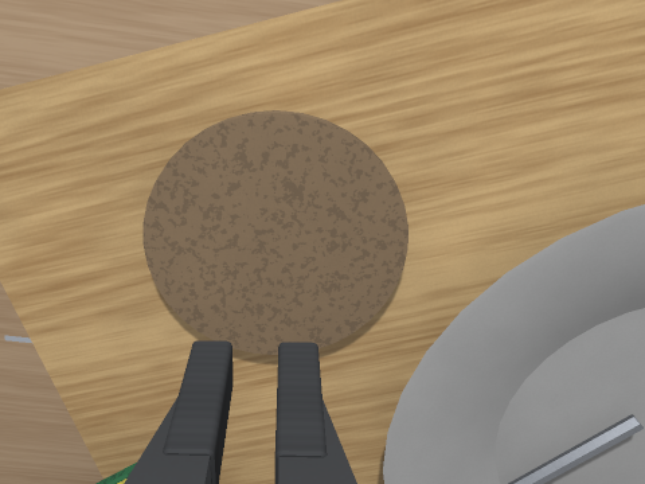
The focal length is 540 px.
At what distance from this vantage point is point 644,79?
17.2 cm

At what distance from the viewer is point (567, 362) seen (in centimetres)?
21.0

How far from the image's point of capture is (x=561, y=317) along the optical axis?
19.5 centimetres

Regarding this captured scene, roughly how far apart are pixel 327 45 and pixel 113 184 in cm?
8.2

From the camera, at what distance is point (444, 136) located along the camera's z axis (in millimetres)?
175

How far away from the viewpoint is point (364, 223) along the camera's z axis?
182 millimetres

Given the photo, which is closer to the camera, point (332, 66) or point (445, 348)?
point (332, 66)

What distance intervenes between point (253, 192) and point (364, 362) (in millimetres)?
82

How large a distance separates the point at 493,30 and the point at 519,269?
7.4cm

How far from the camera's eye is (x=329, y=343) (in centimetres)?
20.1

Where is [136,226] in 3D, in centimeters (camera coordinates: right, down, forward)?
(-6.4, -0.5, 18.1)

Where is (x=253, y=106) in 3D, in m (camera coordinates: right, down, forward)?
(-0.022, -0.042, 0.167)

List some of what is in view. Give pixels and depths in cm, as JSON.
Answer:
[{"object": "plate", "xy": [577, 360], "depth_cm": 21.0}, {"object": "coaster", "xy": [276, 231], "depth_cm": 18.1}]

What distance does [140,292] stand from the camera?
0.19 m

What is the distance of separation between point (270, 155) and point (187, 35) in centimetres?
4.3

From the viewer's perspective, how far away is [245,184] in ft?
0.57
